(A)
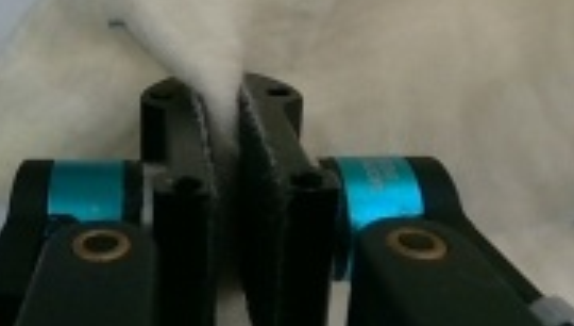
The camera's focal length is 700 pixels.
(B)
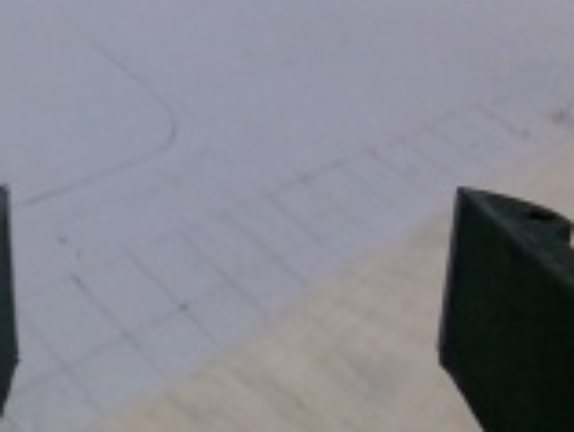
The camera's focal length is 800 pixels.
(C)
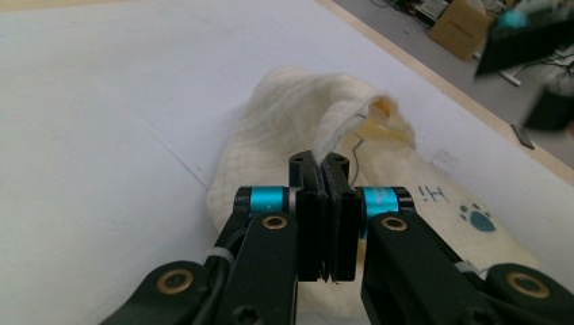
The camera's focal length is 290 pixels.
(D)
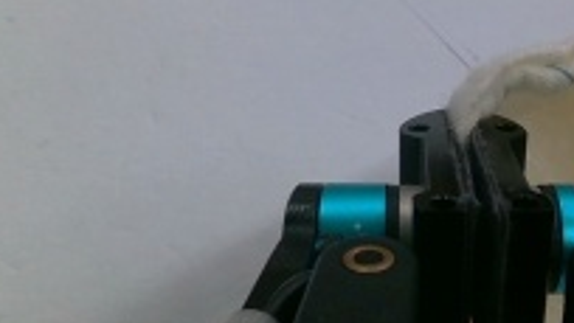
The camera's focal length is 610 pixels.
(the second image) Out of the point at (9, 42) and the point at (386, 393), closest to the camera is the point at (386, 393).
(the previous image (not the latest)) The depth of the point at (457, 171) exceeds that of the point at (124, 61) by 62mm.
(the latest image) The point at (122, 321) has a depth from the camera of 134mm.
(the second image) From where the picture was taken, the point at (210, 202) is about 257mm away.
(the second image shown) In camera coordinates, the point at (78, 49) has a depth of 307mm.
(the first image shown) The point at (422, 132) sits 128mm from the camera.
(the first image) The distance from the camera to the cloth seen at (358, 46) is 136mm.
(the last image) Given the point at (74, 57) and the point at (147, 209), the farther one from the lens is the point at (74, 57).
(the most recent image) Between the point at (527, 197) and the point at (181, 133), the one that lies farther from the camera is the point at (181, 133).
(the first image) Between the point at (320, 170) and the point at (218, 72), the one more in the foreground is the point at (320, 170).
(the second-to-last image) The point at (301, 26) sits 347mm from the camera.
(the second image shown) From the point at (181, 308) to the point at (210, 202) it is 50mm.
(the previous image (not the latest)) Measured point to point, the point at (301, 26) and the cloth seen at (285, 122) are 222mm apart.
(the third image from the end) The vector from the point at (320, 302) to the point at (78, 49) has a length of 155mm.
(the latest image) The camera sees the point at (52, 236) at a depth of 143mm.
